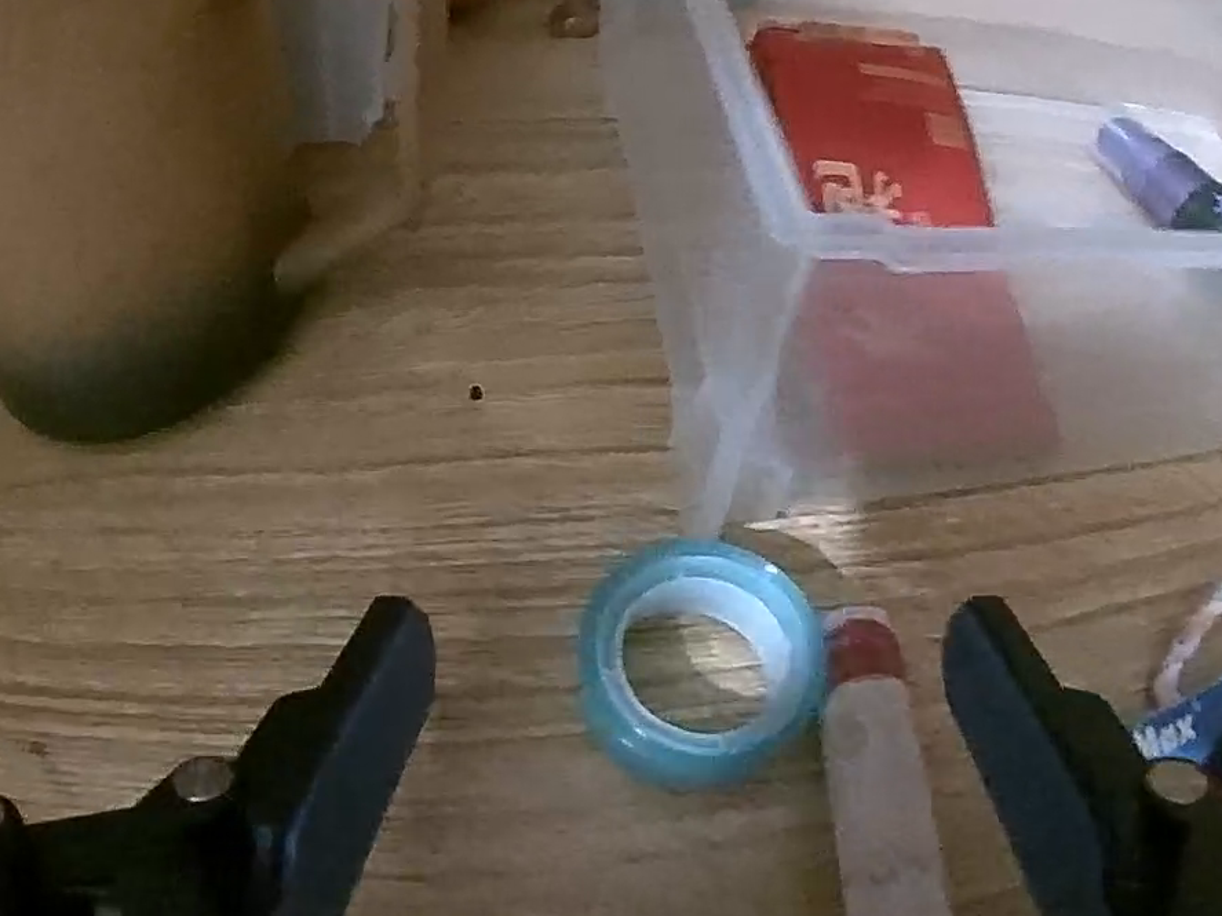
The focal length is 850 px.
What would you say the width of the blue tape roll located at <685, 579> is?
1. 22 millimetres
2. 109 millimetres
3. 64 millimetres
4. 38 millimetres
4. 38 millimetres
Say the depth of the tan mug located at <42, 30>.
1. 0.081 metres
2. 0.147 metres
1. 0.081 metres
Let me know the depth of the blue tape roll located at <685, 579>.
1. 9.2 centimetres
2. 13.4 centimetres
2. 13.4 centimetres
